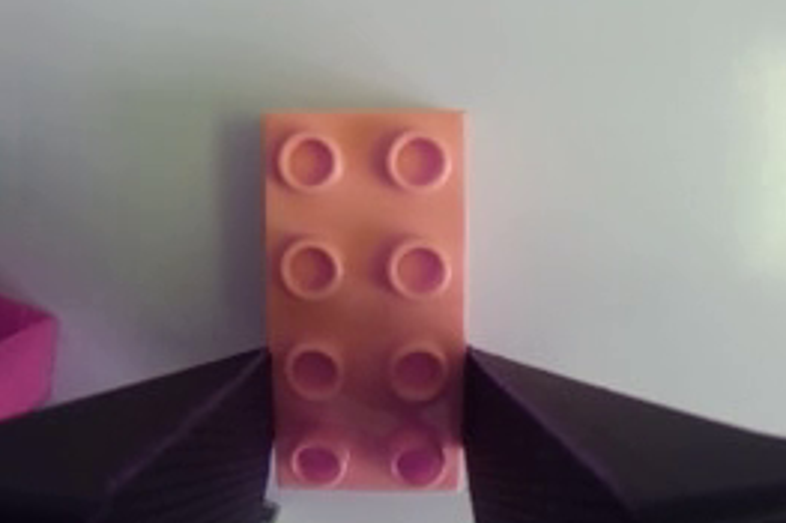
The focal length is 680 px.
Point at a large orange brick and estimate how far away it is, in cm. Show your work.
Position in the image: (366, 267)
Endpoints: (267, 298), (464, 298)
Size in pixels = 464 − 267 = 197 px
Actual size ≈ 3.2 cm
Depth = focal length × actual size ÷ size in pixels = 680 × 3.2 ÷ 197 = 11.0 cm
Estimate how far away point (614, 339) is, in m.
0.12
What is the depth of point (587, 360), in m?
0.12
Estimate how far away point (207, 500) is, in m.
0.07
